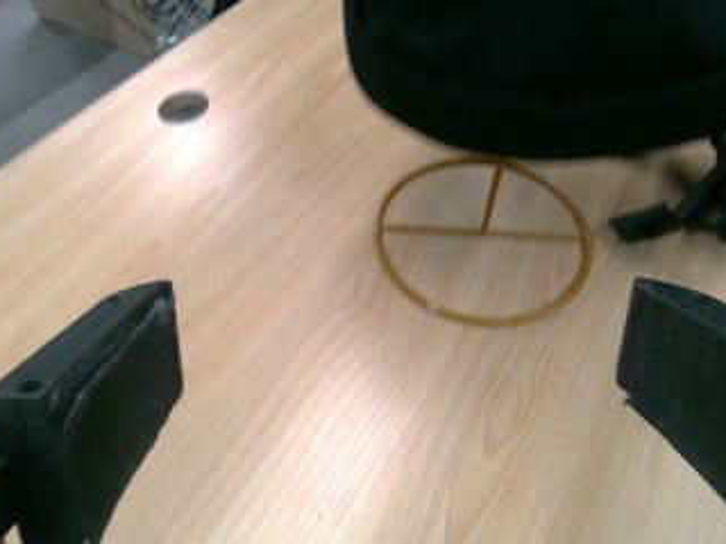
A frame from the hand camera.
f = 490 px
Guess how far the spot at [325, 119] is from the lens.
0.456 metres
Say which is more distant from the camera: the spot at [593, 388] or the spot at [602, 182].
the spot at [602, 182]
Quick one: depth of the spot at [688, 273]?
0.352 metres
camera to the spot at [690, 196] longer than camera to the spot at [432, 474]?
yes
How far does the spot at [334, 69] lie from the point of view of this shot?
0.500 metres
